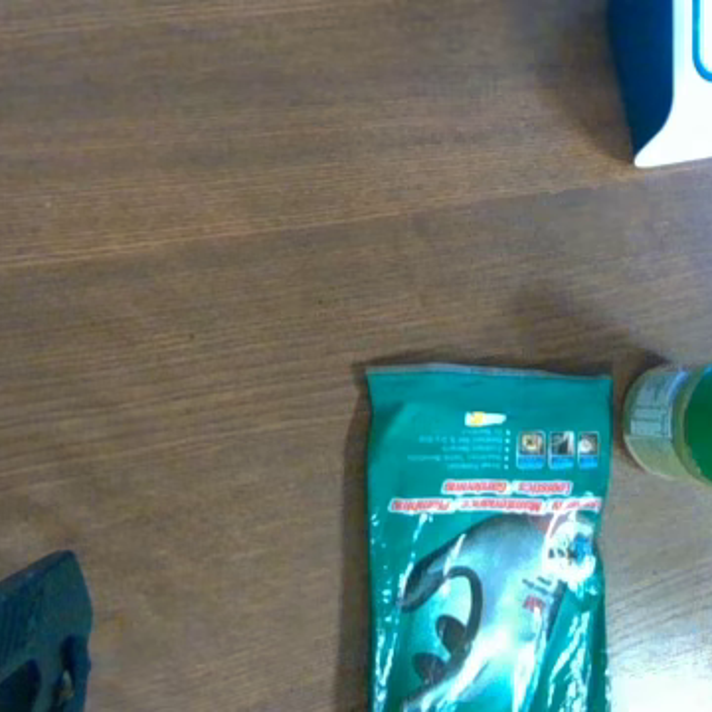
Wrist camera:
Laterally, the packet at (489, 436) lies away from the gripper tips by 4.2cm to the right.
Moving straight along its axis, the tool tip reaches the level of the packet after 21.6cm.
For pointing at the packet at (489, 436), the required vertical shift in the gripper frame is down.
